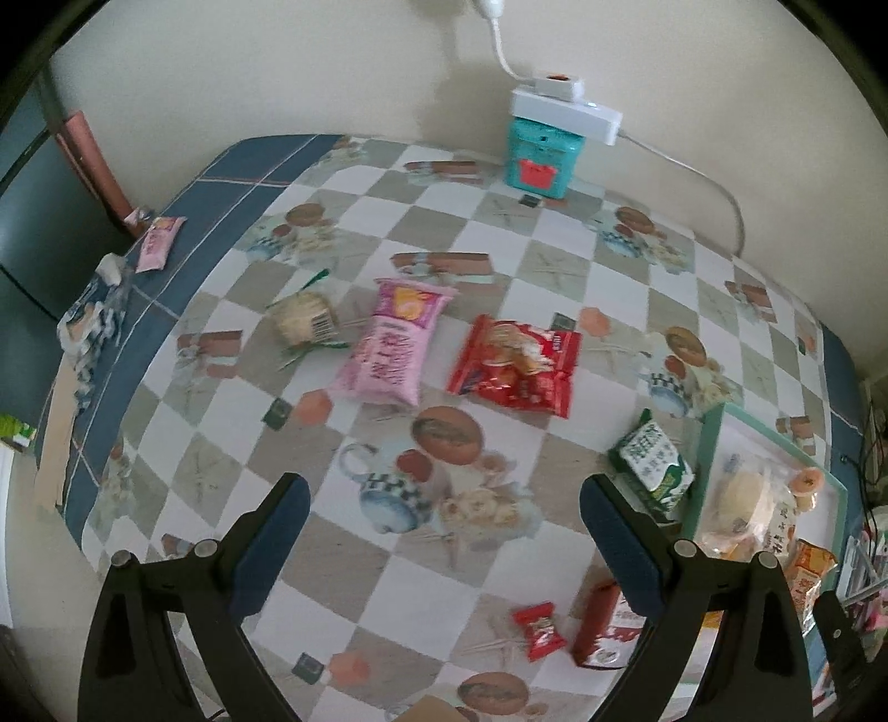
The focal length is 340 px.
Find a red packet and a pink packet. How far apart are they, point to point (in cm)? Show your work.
Red packet: pixel (522, 367), depth ≈ 22.6 cm
Pink packet: pixel (383, 369), depth ≈ 22.5 cm
Difference across the image ≈ 9.3 cm
Depth difference = 22.6 - 22.5 = 0.1 cm
Straight-line distance = sqrt(difference across the image^2 + depth difference^2) = sqrt(9.3^2 + 0.1^2) = 9.3 cm
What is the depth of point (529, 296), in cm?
28.4
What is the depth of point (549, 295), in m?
0.28
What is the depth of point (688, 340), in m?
0.27
